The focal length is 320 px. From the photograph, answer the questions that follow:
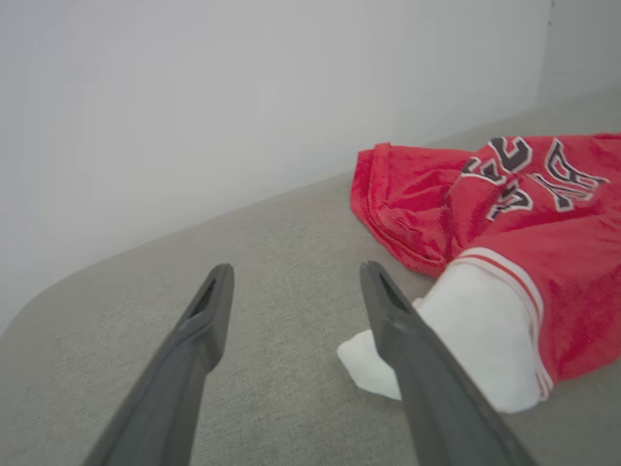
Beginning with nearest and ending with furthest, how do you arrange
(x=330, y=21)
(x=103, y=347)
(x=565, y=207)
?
(x=565, y=207)
(x=103, y=347)
(x=330, y=21)

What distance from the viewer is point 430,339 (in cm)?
7.2

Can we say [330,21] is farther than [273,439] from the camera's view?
Yes

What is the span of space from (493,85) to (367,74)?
0.291 meters

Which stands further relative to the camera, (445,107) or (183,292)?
(445,107)

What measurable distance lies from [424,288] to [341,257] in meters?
0.079

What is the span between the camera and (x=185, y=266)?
35.6 cm

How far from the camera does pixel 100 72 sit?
41.5 centimetres

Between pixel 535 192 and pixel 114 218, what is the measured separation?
56.9cm

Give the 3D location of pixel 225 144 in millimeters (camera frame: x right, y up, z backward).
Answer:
(-142, 146, -520)

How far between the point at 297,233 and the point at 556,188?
234mm

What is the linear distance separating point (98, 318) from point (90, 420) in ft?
0.397

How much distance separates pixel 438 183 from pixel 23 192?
0.582 m

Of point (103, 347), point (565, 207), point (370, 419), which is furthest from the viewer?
point (103, 347)

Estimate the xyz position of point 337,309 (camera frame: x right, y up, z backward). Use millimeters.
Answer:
(21, -60, -256)

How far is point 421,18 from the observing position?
53.0cm

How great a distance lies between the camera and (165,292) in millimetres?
331

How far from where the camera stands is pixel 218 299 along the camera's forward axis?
0.085 metres

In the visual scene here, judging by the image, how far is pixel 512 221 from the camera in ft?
0.791

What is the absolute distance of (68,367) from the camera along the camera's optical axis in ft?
0.938

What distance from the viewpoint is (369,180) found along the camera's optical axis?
0.362 m

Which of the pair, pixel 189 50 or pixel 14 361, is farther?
pixel 189 50

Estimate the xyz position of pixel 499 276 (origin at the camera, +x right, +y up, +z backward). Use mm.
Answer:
(99, -23, -171)
